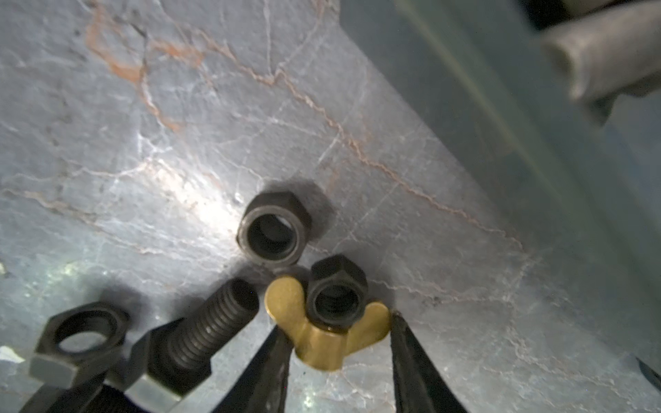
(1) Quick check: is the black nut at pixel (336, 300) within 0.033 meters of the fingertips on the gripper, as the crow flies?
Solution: yes
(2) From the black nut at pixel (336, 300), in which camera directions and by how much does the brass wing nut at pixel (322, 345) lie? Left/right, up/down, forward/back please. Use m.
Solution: left by 0.005 meters, down by 0.013 meters, back by 0.004 meters
